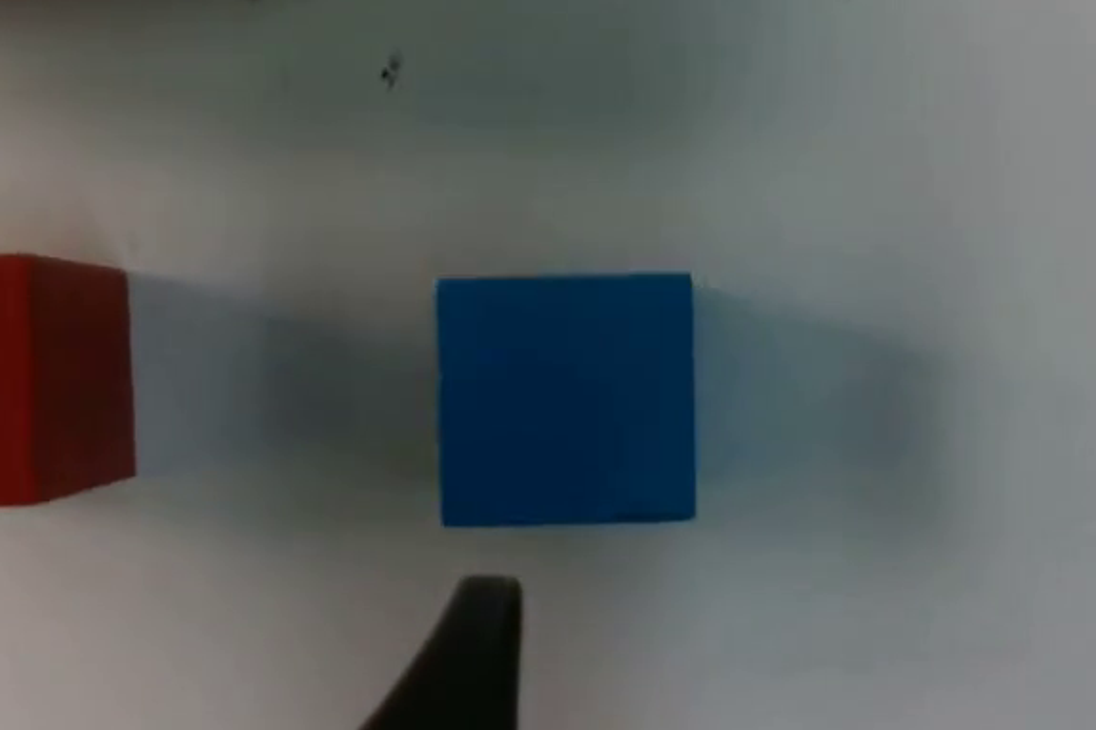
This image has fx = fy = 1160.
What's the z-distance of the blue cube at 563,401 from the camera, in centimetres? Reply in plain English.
The blue cube at 563,401 has a depth from the camera of 22.4 centimetres.
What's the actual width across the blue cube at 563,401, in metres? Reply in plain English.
The estimated width of the blue cube at 563,401 is 0.049 metres.
